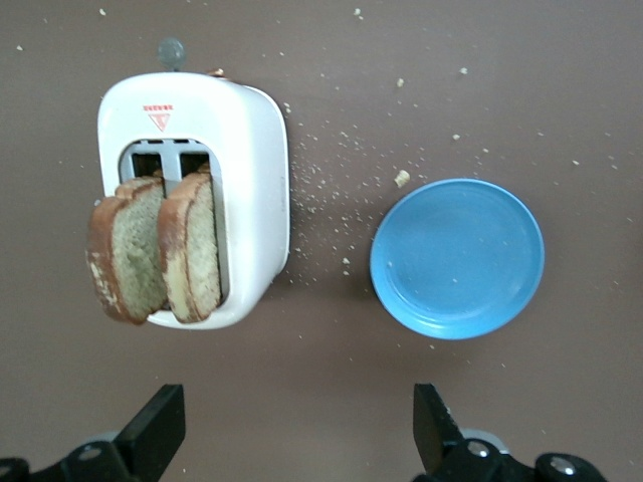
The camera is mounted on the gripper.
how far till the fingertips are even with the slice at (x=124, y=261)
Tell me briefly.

About 12 centimetres, forward only.

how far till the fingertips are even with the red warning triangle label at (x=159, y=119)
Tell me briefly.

About 15 centimetres, forward only.

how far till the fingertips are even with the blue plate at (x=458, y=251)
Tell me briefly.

About 31 centimetres, forward only.

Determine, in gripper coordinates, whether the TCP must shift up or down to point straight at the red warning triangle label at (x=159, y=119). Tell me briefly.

It's up in the gripper's frame.

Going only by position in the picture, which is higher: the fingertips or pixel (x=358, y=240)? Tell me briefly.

In the picture, pixel (x=358, y=240) appears higher than the fingertips.

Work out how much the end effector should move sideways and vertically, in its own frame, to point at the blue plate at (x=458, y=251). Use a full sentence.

Move the gripper 17 centimetres to the right and 3 centimetres up.

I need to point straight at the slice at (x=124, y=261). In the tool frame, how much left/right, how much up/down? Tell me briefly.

Shift 14 centimetres to the left and 4 centimetres up.

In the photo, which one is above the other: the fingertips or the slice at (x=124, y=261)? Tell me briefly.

In the photo, the slice at (x=124, y=261) is above the fingertips.

